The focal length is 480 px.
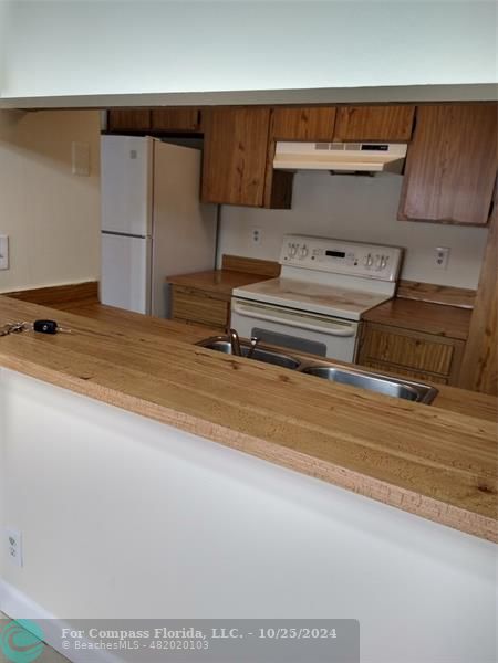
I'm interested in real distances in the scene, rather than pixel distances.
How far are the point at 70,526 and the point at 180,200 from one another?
2.36 m

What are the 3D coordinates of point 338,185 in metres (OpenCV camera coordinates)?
(0.59, -0.97, 3.19)

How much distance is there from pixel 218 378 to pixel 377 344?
65.6 inches

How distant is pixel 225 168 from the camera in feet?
10.5

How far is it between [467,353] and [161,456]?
1.65 metres

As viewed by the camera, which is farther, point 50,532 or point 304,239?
point 304,239

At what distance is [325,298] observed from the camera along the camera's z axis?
2.77 metres

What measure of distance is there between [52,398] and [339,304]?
1.77m

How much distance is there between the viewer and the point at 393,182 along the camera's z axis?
3.01 meters

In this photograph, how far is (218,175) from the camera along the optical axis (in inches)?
127

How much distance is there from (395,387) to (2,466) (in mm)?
1220

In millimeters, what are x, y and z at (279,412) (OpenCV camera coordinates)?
(58, 156, 921)

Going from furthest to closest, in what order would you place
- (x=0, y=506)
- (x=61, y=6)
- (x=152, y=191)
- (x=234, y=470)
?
(x=152, y=191) > (x=0, y=506) > (x=61, y=6) > (x=234, y=470)

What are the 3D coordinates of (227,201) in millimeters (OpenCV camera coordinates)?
(-145, -876, 3234)

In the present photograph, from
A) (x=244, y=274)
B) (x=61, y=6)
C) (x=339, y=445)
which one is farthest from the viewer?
(x=244, y=274)

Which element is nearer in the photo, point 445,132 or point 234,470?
point 234,470

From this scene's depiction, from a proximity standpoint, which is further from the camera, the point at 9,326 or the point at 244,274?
the point at 244,274

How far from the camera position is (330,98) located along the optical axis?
946 millimetres

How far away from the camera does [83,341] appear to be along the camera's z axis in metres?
1.22

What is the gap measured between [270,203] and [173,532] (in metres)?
2.39

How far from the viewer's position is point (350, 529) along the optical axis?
3.03ft

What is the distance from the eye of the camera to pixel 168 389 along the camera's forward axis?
978 millimetres

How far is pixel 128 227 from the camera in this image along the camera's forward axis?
10.1ft
